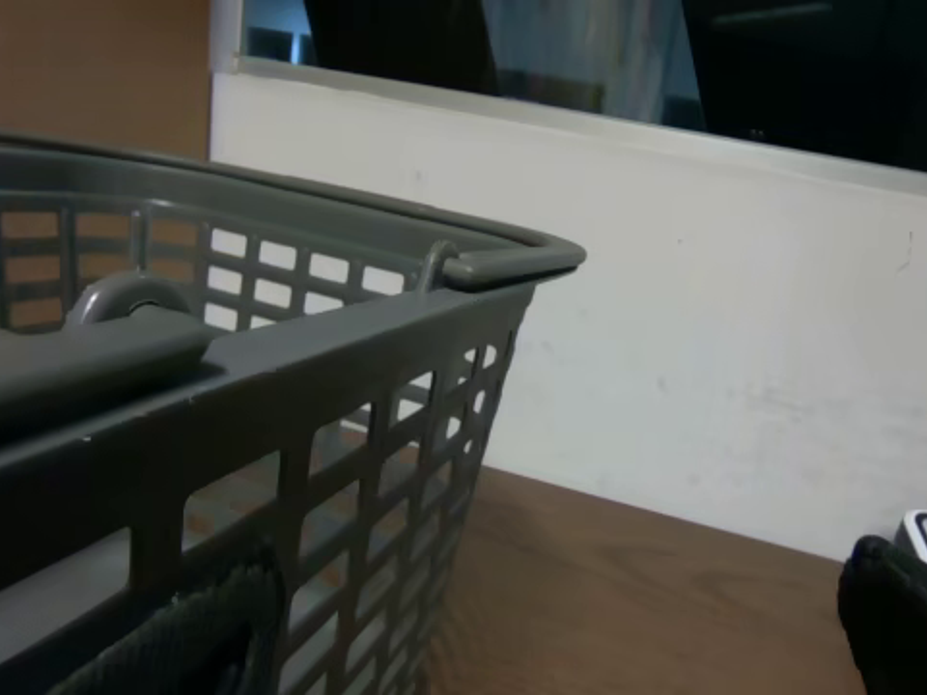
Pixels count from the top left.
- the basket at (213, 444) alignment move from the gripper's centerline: Left: 5 cm and up: 2 cm
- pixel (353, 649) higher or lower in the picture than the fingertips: Lower
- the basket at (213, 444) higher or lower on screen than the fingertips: Higher
